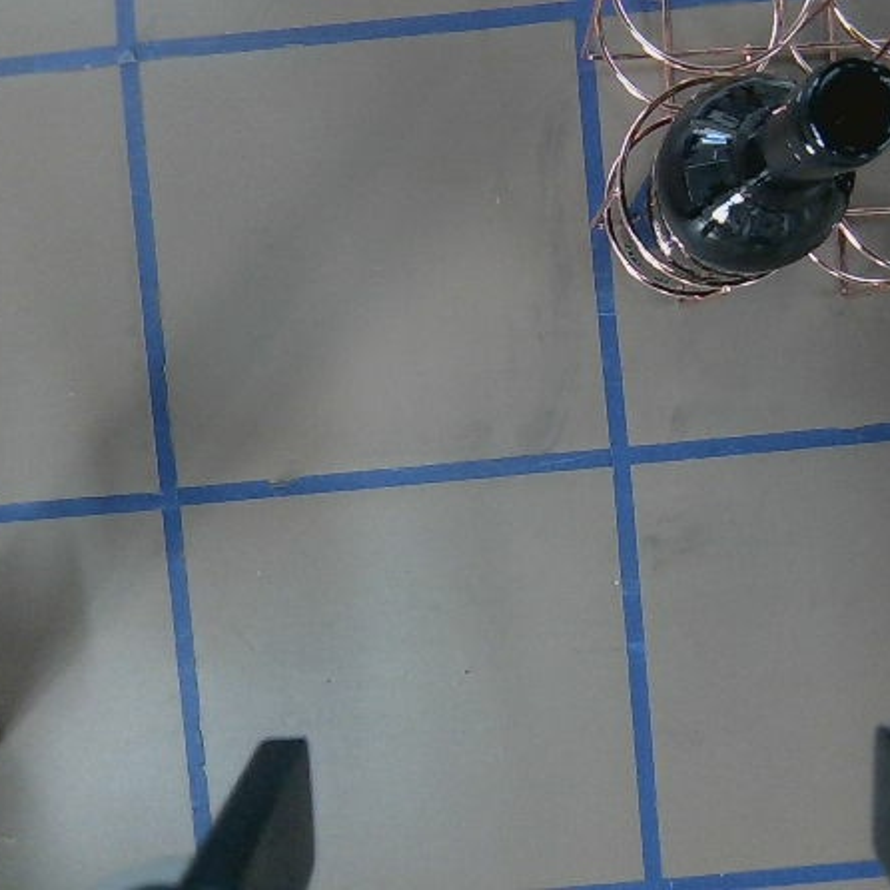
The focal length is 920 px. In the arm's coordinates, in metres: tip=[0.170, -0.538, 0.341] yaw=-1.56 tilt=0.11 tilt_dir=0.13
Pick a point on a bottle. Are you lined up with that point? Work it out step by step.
Bottle: at (759, 156)
Where the gripper would land: (551, 531)
Gap right in the image ≈ 0.065 m
Gap up in the image ≈ 0.140 m
Image right, in the arm's axes = (cos(yaw), sin(yaw)) = (cos(-1.56), sin(-1.56)) = (0.011, -1.000)
Image up, in the arm's axes = (-sin(yaw), cos(yaw)) = (1.000, 0.011)
Move = gap right × image right + gap up × image up = 0.065 × (0.011, -1.000) + 0.140 × (1.000, 0.011) = (0.141, -0.063) m
New position = tip + move = (0.170, -0.538) + (0.141, -0.063) = (0.311, -0.601) m
Distance to move = √(0.141² + (-0.063)²) = 0.154 m
Lined up (within 0.02 m)? 0.154 ≥ 0.02, so no
